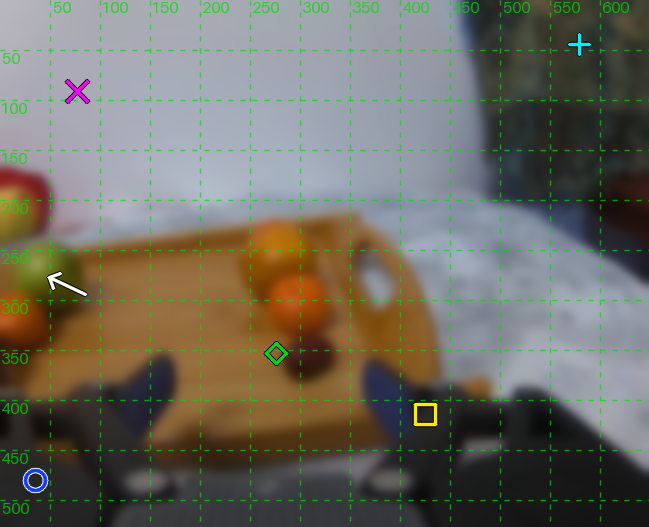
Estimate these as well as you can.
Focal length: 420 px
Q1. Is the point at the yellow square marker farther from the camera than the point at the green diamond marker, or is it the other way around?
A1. The point at the green diamond marker is the farther one.

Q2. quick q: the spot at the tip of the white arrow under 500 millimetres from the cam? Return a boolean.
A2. True

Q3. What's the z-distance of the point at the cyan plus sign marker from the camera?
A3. 542 millimetres from the camera.

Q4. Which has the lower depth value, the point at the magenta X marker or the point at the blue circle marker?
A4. The point at the blue circle marker is nearer the lens.

